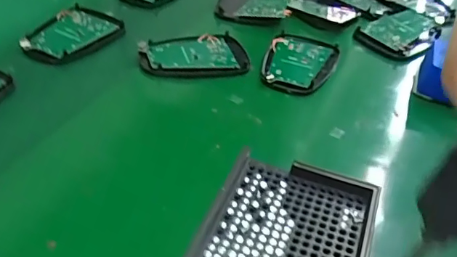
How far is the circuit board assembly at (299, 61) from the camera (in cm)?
43.5
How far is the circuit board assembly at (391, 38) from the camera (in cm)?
48.7
